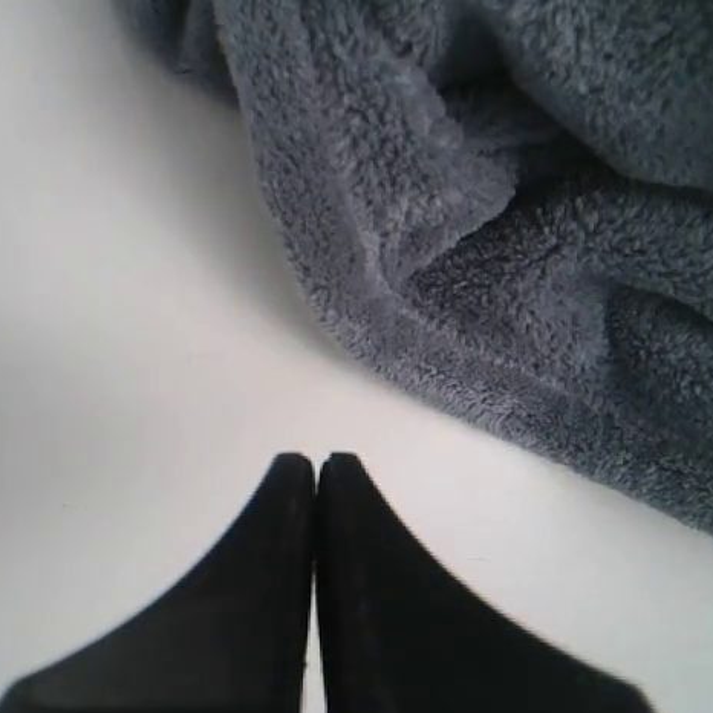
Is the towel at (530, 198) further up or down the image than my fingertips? up
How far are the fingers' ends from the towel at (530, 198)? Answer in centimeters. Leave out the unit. 10.0
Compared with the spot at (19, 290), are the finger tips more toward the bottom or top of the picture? bottom
